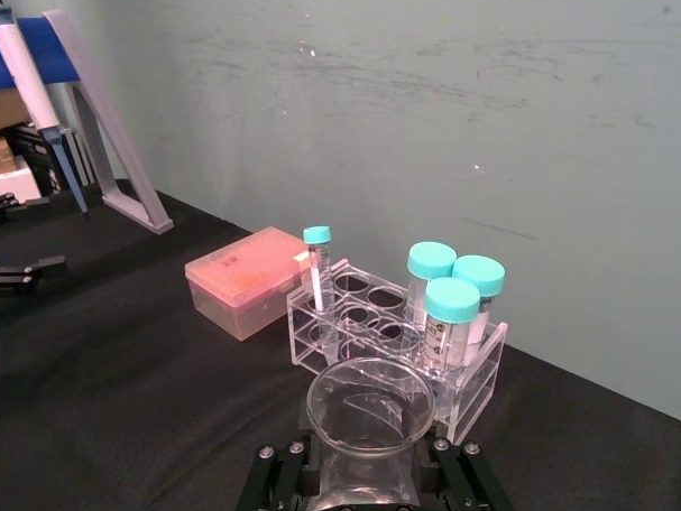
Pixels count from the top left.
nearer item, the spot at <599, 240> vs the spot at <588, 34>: spot at <588, 34>
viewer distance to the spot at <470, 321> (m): 0.274
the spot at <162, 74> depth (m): 1.092
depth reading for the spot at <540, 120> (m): 0.585
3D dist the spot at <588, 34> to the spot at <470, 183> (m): 0.242
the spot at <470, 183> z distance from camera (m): 0.685
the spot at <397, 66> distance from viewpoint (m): 0.682
